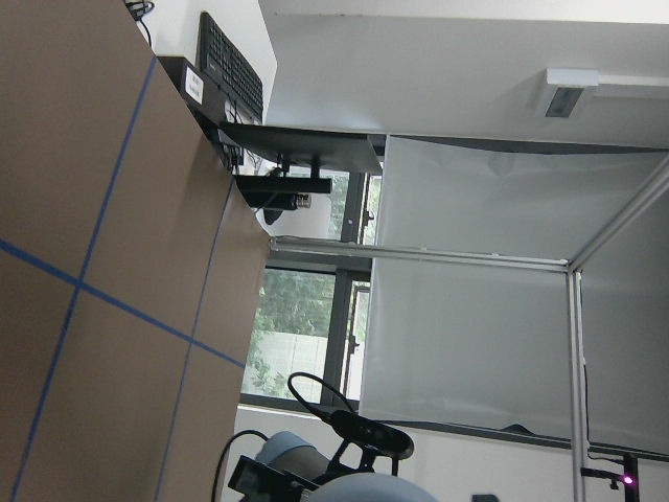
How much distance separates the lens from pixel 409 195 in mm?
2992

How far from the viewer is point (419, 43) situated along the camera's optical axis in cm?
234.2

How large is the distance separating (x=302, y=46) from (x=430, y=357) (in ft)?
5.77

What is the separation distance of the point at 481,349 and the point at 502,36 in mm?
1567

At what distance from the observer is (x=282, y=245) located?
153.2 cm

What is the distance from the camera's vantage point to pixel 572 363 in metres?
1.27

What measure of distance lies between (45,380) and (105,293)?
0.15 meters

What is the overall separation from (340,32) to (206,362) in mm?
1824

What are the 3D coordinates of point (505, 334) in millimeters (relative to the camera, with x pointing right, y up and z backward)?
(924, -438, -2626)

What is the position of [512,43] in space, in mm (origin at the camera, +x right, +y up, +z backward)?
(833, 981, -2266)

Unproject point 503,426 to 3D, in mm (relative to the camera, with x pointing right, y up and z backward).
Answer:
(863, -885, -2480)

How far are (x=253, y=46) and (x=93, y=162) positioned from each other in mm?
1021

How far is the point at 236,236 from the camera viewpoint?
1265 mm

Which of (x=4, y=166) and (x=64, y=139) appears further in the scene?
(x=64, y=139)

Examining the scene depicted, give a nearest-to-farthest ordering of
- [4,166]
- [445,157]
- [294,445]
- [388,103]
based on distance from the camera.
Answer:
[4,166] < [294,445] < [388,103] < [445,157]

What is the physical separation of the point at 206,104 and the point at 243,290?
1.655 feet

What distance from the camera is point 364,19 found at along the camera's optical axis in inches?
88.61

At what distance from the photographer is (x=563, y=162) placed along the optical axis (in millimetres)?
2964

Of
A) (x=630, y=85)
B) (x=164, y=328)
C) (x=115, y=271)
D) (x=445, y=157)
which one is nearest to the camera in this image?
(x=115, y=271)

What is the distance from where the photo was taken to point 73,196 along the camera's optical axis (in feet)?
2.13

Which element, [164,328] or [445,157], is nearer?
[164,328]

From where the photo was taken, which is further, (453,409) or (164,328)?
(453,409)

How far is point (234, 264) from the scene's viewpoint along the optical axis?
4.154ft
